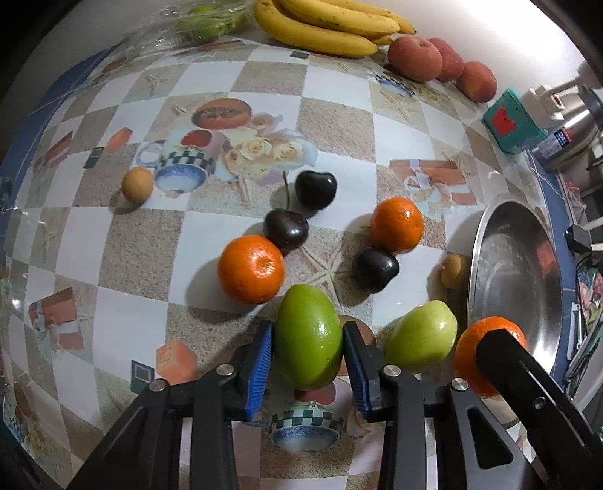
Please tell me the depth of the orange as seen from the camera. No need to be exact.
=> 11cm
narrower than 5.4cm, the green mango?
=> yes
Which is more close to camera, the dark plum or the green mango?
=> the green mango
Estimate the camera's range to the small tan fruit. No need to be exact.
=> 12cm
